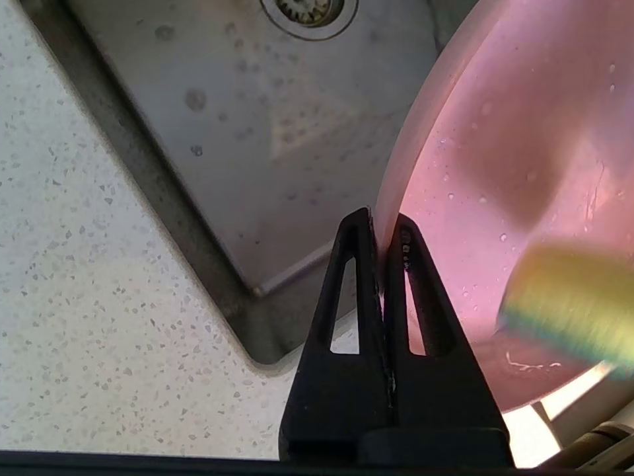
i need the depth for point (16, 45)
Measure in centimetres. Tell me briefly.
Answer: From where the picture was taken, point (16, 45) is about 24.1 cm away.
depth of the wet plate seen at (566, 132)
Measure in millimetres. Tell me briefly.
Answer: The estimated depth of the wet plate seen at (566, 132) from the camera is 160 mm.
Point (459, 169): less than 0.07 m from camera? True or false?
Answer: False
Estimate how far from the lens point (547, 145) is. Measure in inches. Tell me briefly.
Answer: The distance from the camera to point (547, 145) is 6.3 in.
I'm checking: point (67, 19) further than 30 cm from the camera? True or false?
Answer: True
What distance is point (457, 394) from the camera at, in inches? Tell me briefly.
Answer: From where the picture was taken, point (457, 394) is about 2.9 in away.
